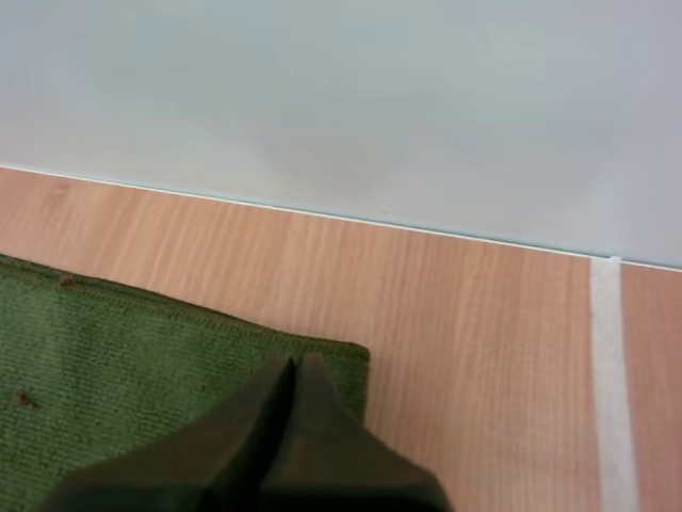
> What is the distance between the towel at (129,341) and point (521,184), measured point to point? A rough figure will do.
17 cm.
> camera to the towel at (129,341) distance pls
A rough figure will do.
18 cm.
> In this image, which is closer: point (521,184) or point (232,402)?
Point (232,402).
